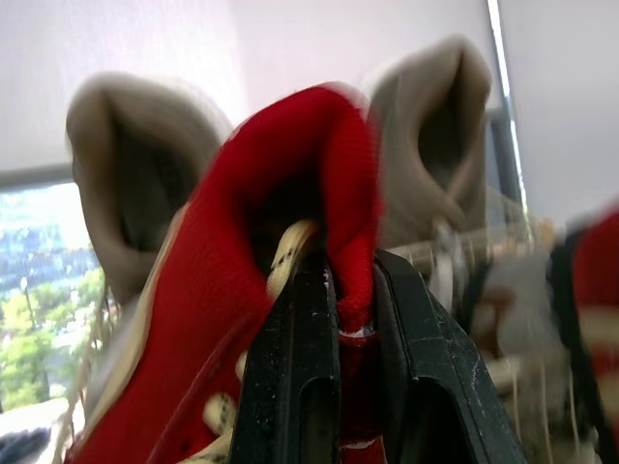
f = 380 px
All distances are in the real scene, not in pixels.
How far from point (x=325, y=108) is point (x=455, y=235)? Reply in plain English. In the real scene, point (x=455, y=235) and point (x=325, y=108) are separated by 137 millimetres, point to point.
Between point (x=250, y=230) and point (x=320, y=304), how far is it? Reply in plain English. The segment joining point (x=320, y=304) and point (x=250, y=230) has a length of 37 millimetres.
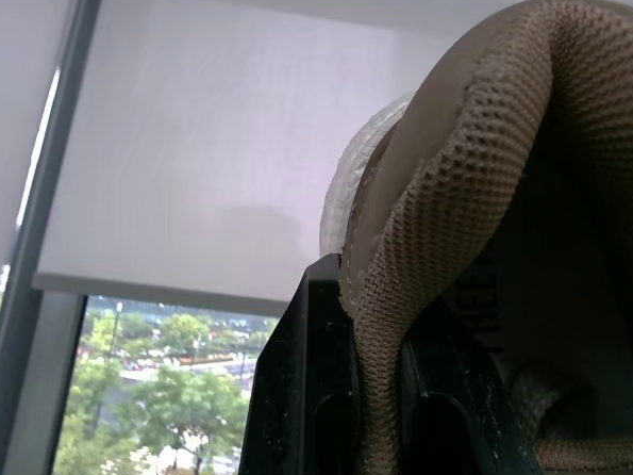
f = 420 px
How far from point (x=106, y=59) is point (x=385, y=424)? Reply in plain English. In the real scene, point (x=385, y=424) and point (x=106, y=59) are separated by 884 millimetres, point to point.
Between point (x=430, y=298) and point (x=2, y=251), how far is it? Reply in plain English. The segment joining point (x=2, y=251) and point (x=430, y=298) has a length of 807 millimetres.
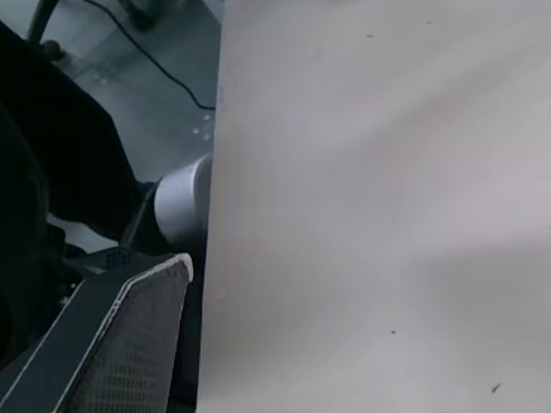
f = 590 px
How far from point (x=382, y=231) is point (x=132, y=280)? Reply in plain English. In the real scene, point (x=132, y=280) and point (x=382, y=231) are separated by 111 millimetres, point to point.
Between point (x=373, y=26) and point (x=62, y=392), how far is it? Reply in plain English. The segment joining point (x=62, y=392) and point (x=373, y=26) has a length of 195 millimetres.
